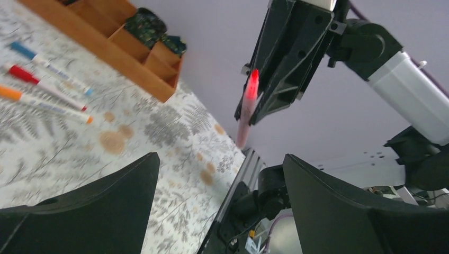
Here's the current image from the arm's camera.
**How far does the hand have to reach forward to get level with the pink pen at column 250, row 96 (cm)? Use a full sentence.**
Counting only the direction the gripper points, the pink pen at column 250, row 96 is ahead of the jaw tips by 5.4 cm.

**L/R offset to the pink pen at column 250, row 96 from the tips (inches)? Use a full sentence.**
Measured left/right from the fingertips, the pink pen at column 250, row 96 sits 0.8 in right.

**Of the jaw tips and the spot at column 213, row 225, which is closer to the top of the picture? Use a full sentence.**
The jaw tips are nearer the top of the picture than the spot at column 213, row 225.

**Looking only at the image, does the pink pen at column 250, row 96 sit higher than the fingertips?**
Yes.

